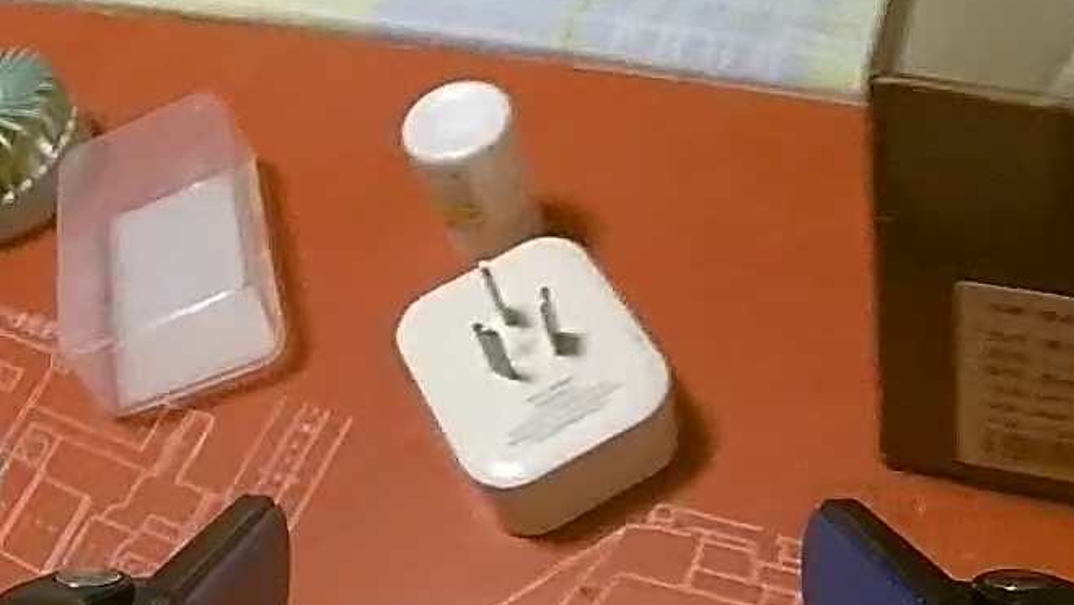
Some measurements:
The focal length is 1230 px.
- What's the grasp width for the white plug charger at column 543, row 385, in inches? Digits only.
= 1.9
- Please give distance of the small bottle at column 462, row 142 from the white plug charger at column 543, row 385. Answer in inches. Digits only.
= 2.5
- What's the camera's distance to the white plug charger at column 543, row 385, in inches? Digits only.
= 10.4
